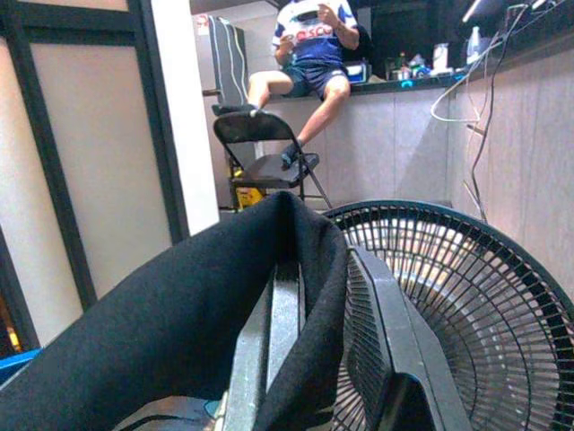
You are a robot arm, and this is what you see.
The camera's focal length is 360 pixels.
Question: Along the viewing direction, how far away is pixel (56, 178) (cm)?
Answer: 92.9

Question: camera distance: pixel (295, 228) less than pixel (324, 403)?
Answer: no

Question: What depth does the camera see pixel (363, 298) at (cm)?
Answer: 8.3

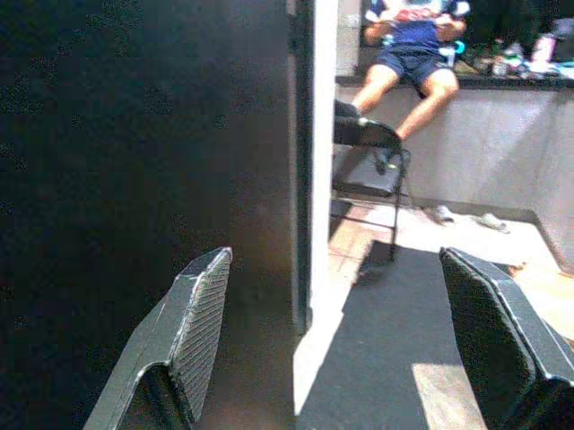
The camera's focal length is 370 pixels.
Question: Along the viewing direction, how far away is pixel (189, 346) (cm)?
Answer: 7.6

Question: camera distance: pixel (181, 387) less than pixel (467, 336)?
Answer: yes

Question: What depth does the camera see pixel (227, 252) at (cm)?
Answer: 11.3

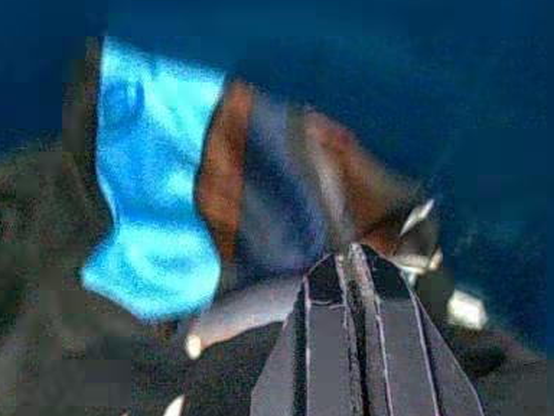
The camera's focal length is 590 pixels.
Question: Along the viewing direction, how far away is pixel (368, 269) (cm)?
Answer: 9.6

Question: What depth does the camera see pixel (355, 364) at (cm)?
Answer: 7.7

